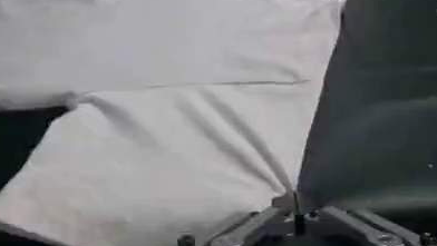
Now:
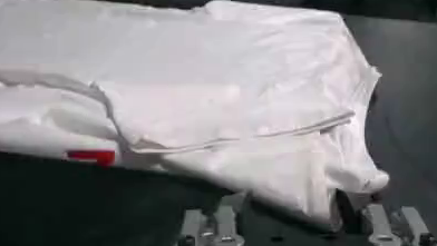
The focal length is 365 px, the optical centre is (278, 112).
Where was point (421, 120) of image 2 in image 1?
out of view
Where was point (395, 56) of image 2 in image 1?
out of view
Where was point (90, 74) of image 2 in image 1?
out of view
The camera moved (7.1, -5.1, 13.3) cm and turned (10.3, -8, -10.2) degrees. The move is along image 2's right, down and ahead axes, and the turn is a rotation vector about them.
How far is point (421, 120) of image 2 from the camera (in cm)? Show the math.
In image 1: out of view, so can't triangulate
Depth by eye ≈ 31.9 cm
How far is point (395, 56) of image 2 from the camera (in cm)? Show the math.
In image 1: out of view, so can't triangulate
Depth by eye ≈ 43.7 cm
